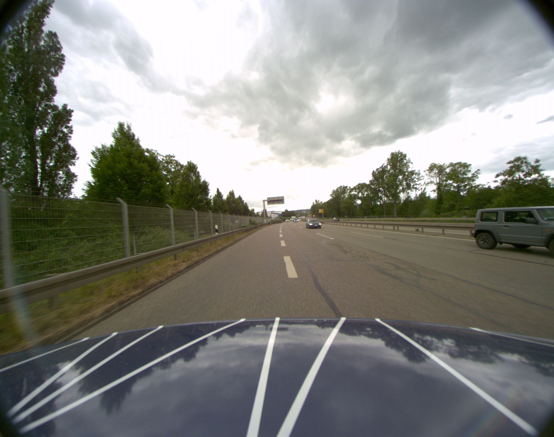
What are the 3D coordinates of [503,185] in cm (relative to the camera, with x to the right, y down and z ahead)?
(3672, -571, 3171)

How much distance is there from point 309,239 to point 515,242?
955 centimetres

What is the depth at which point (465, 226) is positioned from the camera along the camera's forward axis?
8856 millimetres

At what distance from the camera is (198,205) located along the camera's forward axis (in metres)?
16.5

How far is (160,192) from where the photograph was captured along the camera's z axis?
33.2 feet

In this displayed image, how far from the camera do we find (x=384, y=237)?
13888mm

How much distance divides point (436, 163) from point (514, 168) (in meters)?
14.1

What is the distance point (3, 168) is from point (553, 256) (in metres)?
27.2

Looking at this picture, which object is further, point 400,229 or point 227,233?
point 400,229

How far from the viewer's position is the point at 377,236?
47.5ft

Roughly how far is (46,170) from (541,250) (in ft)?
111

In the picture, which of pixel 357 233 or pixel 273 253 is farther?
pixel 357 233

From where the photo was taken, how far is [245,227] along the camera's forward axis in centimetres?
2301

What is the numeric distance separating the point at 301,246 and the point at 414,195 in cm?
6096

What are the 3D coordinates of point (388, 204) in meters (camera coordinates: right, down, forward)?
(41.14, -5.95, 72.73)

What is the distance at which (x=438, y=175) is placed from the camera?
4198 centimetres

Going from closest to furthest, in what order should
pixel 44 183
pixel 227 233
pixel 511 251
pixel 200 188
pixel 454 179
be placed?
pixel 511 251
pixel 227 233
pixel 200 188
pixel 44 183
pixel 454 179

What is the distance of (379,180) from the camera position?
59.0m

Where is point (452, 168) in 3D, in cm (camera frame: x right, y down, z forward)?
(3539, -1061, 3954)

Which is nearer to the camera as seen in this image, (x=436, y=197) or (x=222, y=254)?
(x=222, y=254)

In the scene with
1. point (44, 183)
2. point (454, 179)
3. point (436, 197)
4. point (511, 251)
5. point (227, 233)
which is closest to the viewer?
point (511, 251)

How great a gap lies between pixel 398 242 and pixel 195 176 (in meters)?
16.4

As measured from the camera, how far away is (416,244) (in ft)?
33.8
